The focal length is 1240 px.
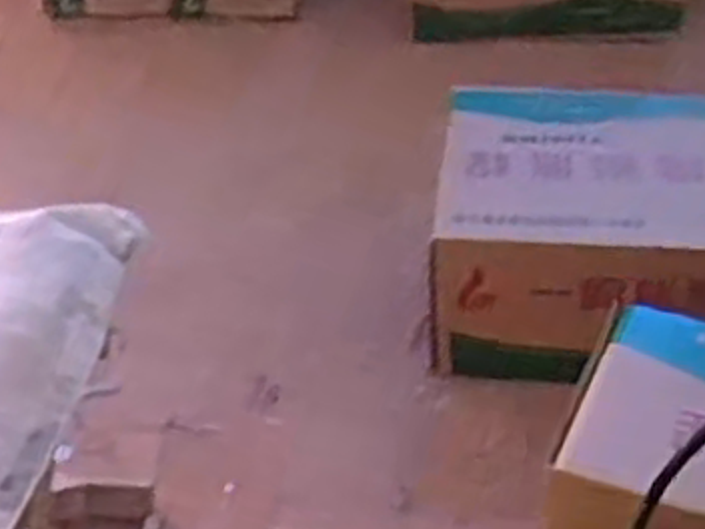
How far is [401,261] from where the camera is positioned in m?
1.333

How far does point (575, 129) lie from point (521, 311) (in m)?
0.221

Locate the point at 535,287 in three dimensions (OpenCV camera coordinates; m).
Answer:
(0.178, 0.022, 1.195)

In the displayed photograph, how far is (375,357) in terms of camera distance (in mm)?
1297

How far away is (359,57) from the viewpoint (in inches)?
78.84

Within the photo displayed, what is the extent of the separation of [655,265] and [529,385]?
19.8 centimetres

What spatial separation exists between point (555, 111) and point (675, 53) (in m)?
0.819

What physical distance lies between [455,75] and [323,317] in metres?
0.836

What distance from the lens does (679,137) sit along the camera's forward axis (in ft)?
4.280

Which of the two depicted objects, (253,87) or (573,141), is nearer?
(573,141)

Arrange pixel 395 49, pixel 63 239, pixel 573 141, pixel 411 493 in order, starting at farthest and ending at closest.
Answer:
pixel 395 49
pixel 573 141
pixel 411 493
pixel 63 239

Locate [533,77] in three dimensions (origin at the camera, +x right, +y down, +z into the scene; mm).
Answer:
(300, -310, 2051)

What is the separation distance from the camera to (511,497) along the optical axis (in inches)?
44.56

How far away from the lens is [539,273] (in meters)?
1.186

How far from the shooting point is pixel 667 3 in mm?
2008

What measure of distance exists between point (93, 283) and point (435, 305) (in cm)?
39.6

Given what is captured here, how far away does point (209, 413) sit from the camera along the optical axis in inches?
49.08

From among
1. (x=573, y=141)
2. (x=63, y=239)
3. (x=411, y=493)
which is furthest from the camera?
(x=573, y=141)

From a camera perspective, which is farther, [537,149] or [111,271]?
[537,149]

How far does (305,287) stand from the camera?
1326 millimetres

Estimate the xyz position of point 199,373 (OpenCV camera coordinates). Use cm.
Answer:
(-15.5, 11.1, 127.0)

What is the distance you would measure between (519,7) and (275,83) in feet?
1.359

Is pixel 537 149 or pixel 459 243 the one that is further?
pixel 537 149
